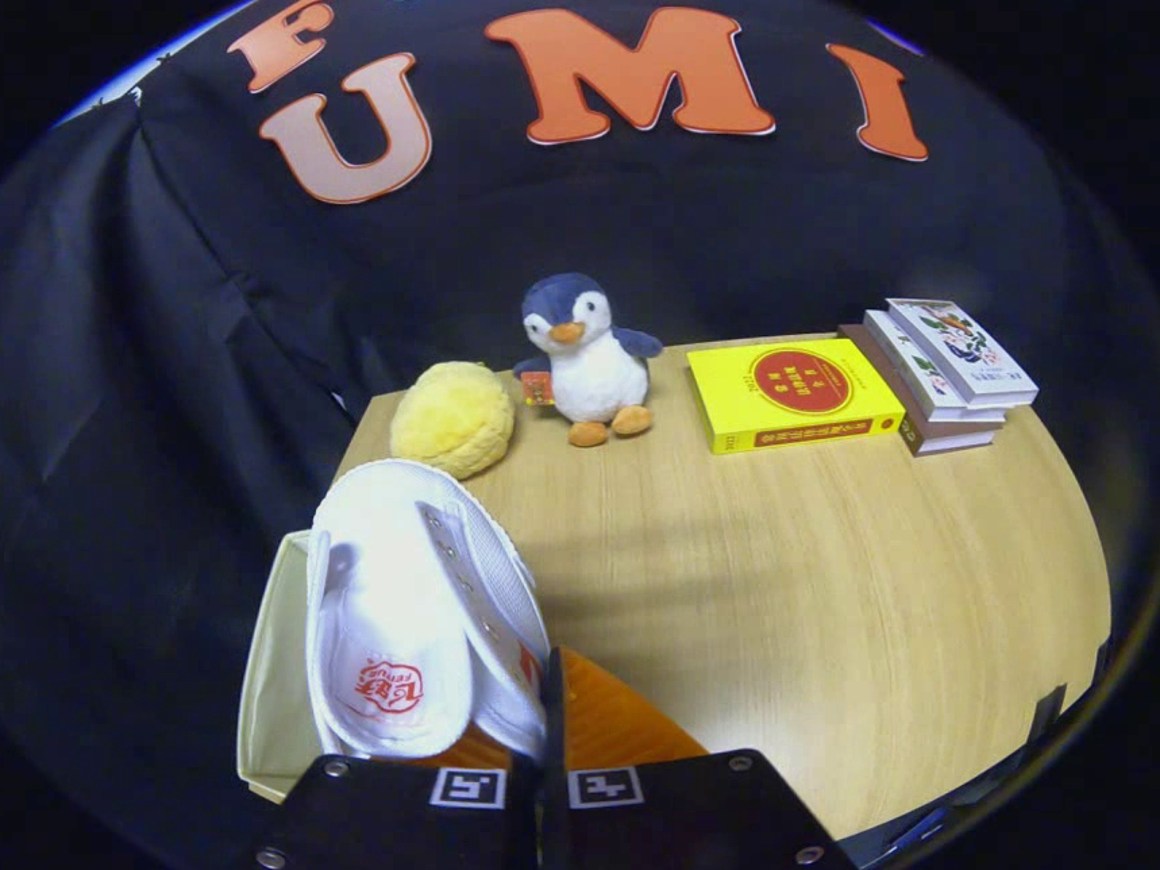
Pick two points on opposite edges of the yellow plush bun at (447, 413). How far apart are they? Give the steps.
Physical size ~ 13.8 cm
Edges: (403, 398), (510, 436)
Size in the image = sqrt((510 - 403)**2 + (436 - 398)**2) = 114 px
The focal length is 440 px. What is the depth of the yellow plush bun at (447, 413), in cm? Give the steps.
Depth = focal length * physical size / size in the image = 440 * 13.8 / 114 = 53.3 cm
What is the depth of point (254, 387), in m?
0.815
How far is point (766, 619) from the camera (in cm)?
34.3
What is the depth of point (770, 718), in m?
0.282
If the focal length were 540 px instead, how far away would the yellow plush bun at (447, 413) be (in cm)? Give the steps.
Depth = focal length * physical size / size in the image = 540 * 13.8 / 114 = 65.4 cm
